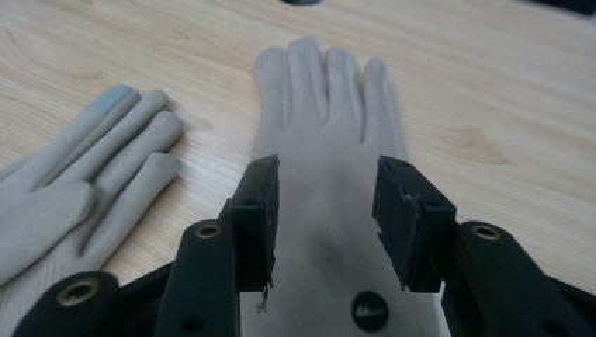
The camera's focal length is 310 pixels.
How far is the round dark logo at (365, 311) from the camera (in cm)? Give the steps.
Actual size ≈ 1.5 cm
Edge pixels: (352, 311), (388, 311)
Apparent size = 388 - 352 = 36 px
Depth = focal length × actual size / apparent size = 310 × 1.5 / 36 = 12.9 cm
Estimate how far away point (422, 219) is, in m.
0.07
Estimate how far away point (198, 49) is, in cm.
22.4
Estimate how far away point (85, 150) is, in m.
0.15
